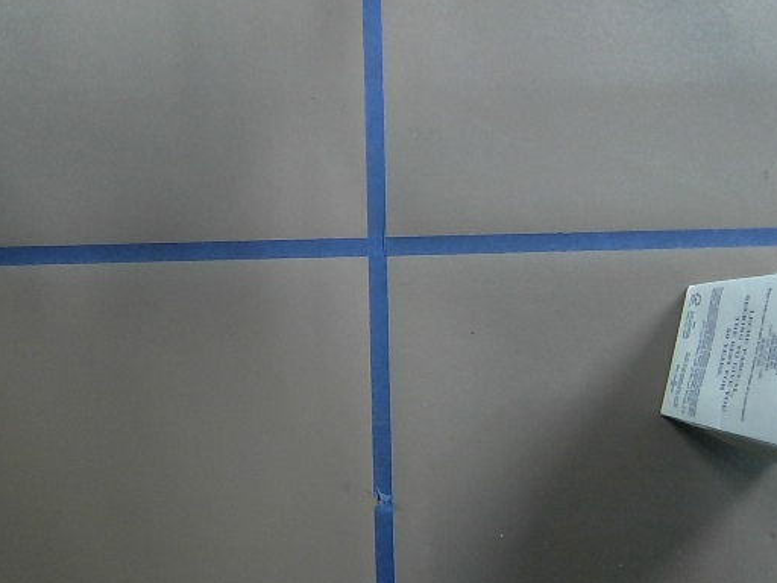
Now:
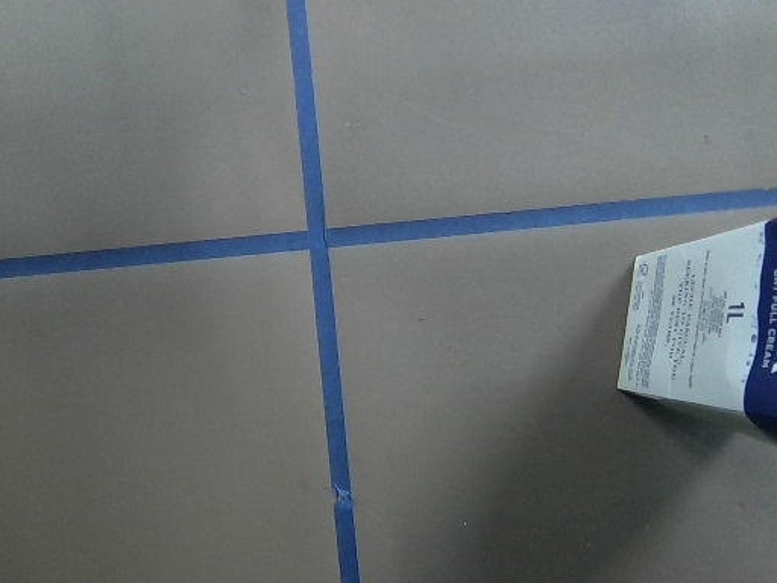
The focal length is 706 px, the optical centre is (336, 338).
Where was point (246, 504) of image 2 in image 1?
[289, 501]
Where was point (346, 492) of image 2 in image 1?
[388, 497]
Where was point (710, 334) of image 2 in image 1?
[768, 371]
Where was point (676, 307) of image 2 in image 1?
[730, 340]
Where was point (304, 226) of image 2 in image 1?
[364, 234]
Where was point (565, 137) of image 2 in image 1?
[627, 163]
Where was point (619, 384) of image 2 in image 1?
[663, 410]
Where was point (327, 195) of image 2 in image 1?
[389, 204]
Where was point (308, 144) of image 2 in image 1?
[374, 153]
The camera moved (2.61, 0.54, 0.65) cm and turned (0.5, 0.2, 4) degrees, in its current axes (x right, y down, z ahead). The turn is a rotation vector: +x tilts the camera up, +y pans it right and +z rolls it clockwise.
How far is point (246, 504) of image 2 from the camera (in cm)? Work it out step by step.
In image 1: (289, 501)
Lens distortion: small
Corrected for the turn = (289, 501) rotated by (-0.5, -0.2, -4) degrees = (298, 511)
Disparity in x = 298 - 246 = 52 px
Pixels from centre = 298 - 336 = -38 px
Depth = (focal length · move right - pixels from centre · move ahead) / disparity = (706 · 2.61 - (-38) · 0.65) / 52 = (1842.66 - (-24.7)) / 52 = 1867.36 / 52 = 35.9 cm
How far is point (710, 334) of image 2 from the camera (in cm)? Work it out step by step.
In image 1: (768, 371)
Lens distortion: small
Corrected for the turn = (768, 371) rotated by (-0.5, -0.2, -4) degrees = (766, 347)
Disparity in x = 766 - 710 = 56 px
Pixels from centre = 766 - 336 = 430 px
Depth = (focal length · move right - pixels from centre · move ahead) / disparity = (706 · 2.61 - 430 · 0.65) / 56 = (1842.66 - 279.5) / 56 = 1563.16 / 56 = 27.9 cm
